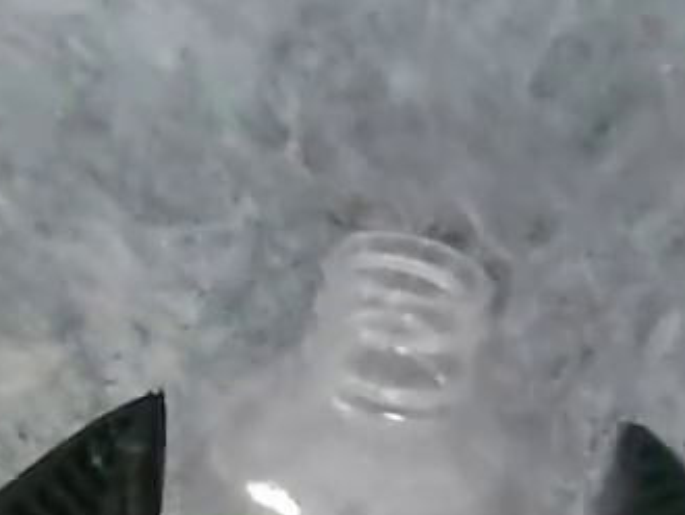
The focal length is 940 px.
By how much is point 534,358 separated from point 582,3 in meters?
0.050

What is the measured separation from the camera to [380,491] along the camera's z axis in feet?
0.458

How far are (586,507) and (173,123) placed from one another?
8.7cm

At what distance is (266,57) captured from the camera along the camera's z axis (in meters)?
0.119

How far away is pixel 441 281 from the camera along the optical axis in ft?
0.436

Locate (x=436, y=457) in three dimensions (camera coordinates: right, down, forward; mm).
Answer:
(14, 29, 139)

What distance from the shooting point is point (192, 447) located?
0.138 m

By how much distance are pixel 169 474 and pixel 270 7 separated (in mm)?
70

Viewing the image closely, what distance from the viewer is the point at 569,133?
12.6 centimetres

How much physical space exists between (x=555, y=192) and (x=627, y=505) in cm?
4.1

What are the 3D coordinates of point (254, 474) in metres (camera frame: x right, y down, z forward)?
(-0.013, 0.032, 0.139)

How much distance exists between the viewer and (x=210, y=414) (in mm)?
138

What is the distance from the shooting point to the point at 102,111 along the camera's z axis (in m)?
0.121

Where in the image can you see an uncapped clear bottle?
[405,345]

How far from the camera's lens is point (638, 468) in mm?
117
